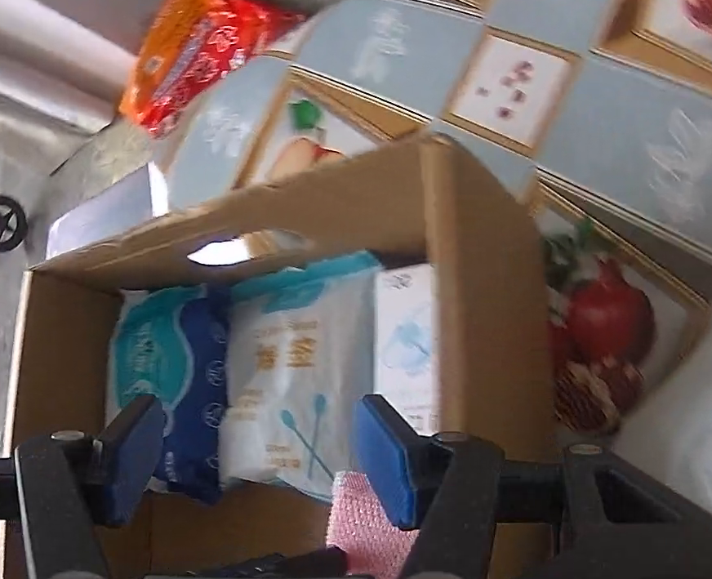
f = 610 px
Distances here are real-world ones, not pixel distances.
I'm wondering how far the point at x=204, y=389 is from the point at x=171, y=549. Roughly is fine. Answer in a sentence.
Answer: My estimate is 129 mm.
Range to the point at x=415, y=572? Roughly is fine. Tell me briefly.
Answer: Around 62 mm.
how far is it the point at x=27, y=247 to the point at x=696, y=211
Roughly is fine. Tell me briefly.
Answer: approx 1716 mm
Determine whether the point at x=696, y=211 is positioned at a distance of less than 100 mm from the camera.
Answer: No.
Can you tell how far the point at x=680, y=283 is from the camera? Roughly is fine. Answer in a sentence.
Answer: The depth is 265 mm.
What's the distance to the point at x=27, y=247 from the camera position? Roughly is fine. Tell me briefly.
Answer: Maybe 1573 mm.
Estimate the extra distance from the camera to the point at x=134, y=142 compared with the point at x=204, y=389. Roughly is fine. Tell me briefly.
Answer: 1027 mm more distance.
